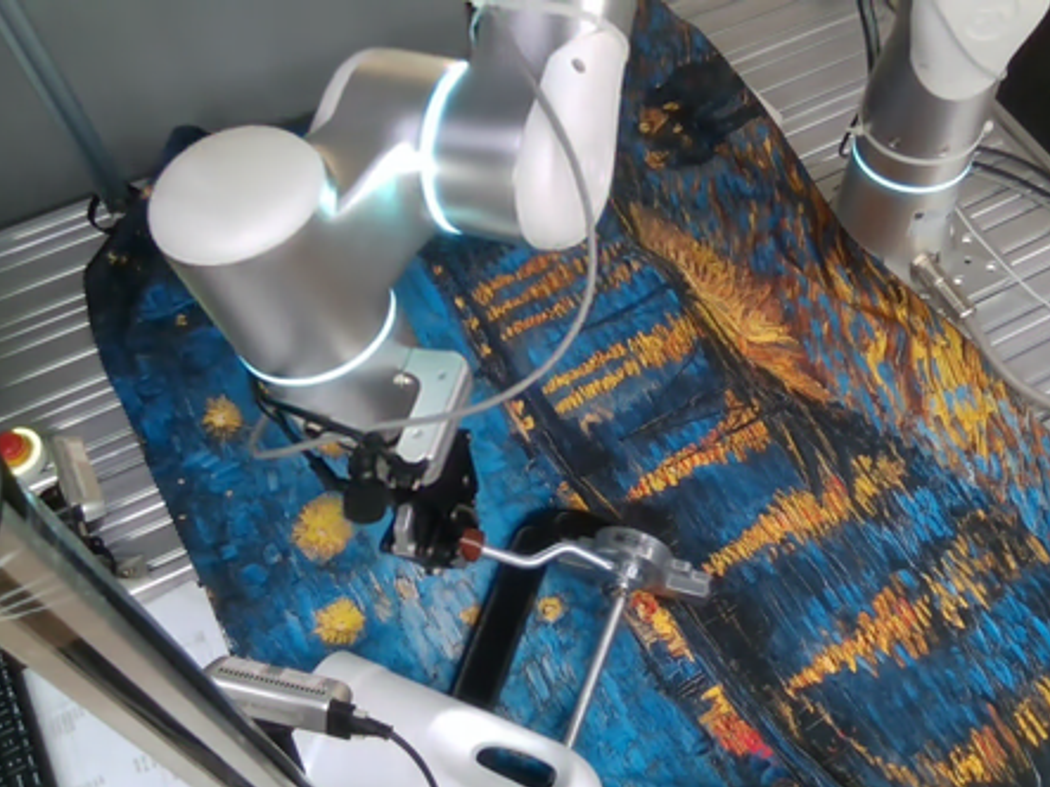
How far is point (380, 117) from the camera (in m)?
0.604
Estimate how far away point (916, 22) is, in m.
0.932
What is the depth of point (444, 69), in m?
0.632
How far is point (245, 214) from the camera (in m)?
0.542
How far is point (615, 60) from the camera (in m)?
0.635
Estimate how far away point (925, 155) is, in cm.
106.2
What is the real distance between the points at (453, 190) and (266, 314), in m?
0.125
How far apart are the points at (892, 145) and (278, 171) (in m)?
0.688
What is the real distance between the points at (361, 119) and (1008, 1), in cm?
57.9
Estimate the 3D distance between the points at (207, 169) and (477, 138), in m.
0.145
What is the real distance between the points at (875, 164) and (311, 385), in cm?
66.4
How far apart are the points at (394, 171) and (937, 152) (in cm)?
62.7
